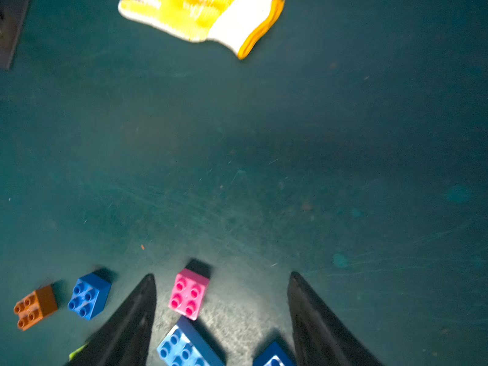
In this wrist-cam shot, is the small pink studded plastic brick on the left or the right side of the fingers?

left

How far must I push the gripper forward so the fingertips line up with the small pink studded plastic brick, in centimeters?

8.1

